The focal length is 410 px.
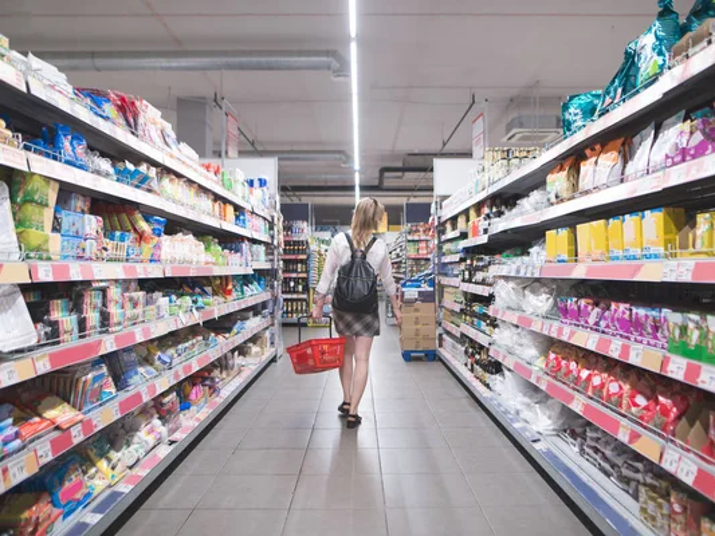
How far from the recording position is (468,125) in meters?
9.73

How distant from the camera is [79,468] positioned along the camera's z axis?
1855mm

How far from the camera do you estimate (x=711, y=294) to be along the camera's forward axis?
7.02 feet

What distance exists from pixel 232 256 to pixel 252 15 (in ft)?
11.1

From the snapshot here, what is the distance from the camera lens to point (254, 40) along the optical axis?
6066mm

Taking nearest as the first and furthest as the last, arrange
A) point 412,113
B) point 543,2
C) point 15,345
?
point 15,345 → point 543,2 → point 412,113

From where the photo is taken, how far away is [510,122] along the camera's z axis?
27.8 feet

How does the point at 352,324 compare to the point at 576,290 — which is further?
the point at 352,324

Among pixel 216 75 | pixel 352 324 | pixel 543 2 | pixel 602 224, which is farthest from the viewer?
pixel 216 75

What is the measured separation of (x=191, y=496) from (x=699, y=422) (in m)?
2.36

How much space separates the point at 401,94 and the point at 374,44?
195 centimetres

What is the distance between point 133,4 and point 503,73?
5524 mm

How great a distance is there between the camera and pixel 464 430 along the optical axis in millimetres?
3203

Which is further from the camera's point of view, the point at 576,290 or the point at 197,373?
the point at 197,373

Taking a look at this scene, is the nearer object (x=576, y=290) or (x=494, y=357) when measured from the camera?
(x=576, y=290)

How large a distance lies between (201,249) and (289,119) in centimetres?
684

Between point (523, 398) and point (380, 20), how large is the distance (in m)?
4.94

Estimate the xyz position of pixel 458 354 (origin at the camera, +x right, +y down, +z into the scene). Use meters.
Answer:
(1.21, 1.04, 4.97)

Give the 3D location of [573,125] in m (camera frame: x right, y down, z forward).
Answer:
(1.25, -0.83, 2.40)

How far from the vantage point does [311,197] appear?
19292 mm

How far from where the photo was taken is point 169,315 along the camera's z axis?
274 centimetres

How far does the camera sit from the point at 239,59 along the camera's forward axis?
6.01 metres

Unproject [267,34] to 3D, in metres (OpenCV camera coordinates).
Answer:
(-1.27, -3.32, 5.89)
